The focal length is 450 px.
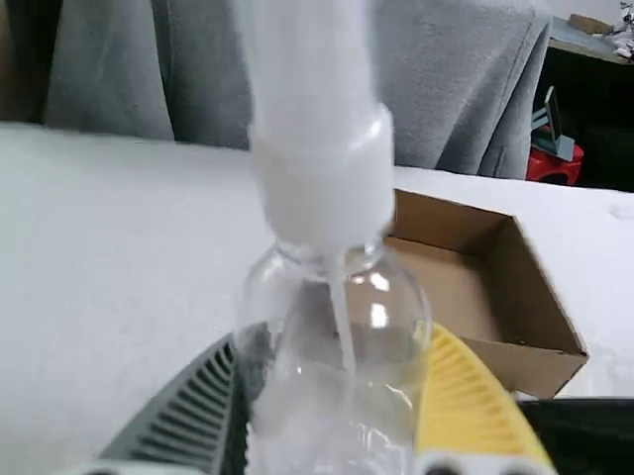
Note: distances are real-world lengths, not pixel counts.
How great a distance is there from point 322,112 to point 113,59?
0.377 metres

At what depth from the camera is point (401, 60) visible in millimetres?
425

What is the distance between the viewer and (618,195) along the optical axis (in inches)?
22.13

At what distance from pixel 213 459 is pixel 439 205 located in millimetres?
319

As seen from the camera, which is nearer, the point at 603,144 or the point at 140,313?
the point at 140,313

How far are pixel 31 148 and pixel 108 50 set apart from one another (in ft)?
0.374

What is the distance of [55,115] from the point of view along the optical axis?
1.445 ft

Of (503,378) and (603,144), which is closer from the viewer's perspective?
(503,378)

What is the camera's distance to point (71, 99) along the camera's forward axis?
1.398ft

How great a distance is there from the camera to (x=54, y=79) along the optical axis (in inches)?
16.69

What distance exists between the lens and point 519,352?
0.899 ft

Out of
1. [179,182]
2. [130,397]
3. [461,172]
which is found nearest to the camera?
[130,397]

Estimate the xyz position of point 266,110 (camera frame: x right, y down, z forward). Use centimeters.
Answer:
(-1.1, -2.8, 9.7)

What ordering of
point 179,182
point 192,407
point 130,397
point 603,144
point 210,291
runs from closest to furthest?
point 192,407
point 130,397
point 210,291
point 179,182
point 603,144

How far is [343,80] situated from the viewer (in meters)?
0.092

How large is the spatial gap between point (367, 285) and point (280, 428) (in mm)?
47

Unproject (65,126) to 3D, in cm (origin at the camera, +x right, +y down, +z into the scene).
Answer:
(-25.0, -11.1, 44.3)

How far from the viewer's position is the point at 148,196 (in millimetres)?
388

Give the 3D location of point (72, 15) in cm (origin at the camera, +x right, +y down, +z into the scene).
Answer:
(-21.2, -19.3, 38.6)

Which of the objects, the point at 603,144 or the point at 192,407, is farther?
the point at 603,144

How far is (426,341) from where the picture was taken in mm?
131

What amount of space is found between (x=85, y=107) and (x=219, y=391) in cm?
39.7

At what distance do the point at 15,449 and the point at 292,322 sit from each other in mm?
189
